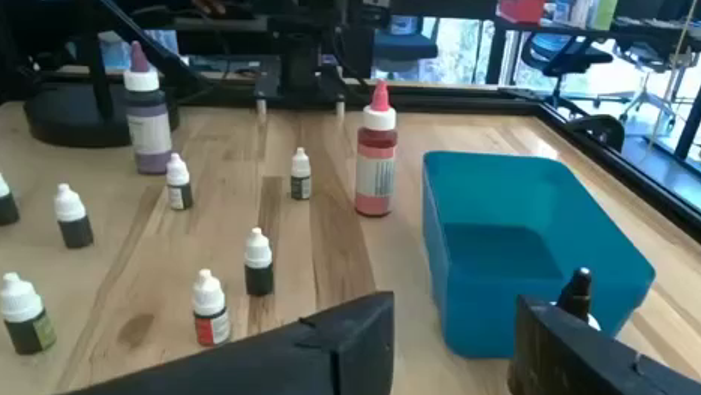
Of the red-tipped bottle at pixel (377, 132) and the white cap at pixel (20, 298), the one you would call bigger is the red-tipped bottle.
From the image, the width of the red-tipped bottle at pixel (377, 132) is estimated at 3.2 centimeters.
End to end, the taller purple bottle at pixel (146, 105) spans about 11.8 centimeters.
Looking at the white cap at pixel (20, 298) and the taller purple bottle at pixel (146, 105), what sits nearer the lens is the white cap.
